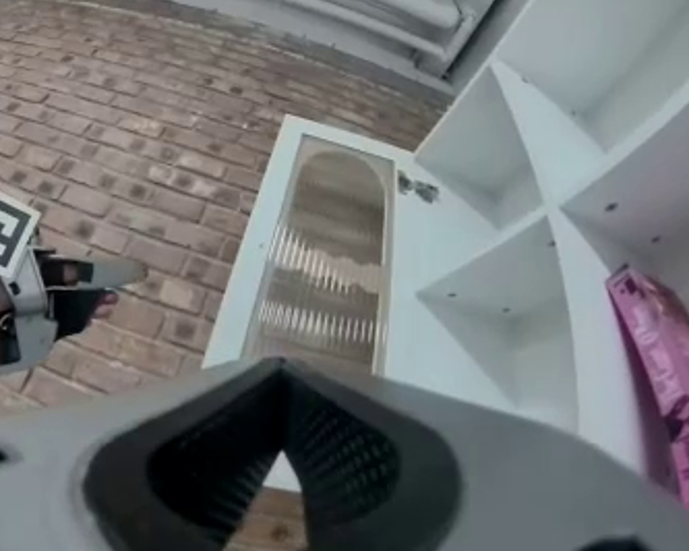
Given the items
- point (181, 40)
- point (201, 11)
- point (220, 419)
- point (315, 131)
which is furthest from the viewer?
point (201, 11)

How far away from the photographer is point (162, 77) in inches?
25.47

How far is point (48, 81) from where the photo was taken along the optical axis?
50.0cm

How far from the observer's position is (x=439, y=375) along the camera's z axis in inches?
19.84

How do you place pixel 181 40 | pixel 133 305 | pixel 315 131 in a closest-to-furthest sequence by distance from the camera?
pixel 133 305, pixel 315 131, pixel 181 40

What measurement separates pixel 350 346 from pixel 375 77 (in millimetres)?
966

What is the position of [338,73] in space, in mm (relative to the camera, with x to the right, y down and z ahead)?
(-3, -678, 920)

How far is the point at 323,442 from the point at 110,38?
1172mm

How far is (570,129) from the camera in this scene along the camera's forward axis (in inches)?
16.67

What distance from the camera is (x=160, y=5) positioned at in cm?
74.8

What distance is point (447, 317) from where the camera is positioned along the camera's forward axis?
0.55 metres

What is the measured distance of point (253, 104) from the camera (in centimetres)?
73.0

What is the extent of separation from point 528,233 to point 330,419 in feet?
1.15

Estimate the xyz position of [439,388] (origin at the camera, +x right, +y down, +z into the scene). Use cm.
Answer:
(15.1, 17.9, 49.6)

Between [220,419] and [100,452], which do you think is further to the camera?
[220,419]

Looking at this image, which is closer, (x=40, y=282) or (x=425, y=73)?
(x=40, y=282)

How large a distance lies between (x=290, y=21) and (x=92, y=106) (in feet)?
2.66

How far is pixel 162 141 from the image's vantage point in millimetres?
591

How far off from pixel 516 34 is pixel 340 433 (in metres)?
0.59

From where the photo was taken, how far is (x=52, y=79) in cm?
50.8

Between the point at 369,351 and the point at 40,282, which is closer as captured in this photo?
the point at 40,282

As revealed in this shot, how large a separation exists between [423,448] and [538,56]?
605 mm

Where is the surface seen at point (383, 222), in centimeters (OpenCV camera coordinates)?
(7.4, -9.6, 57.9)
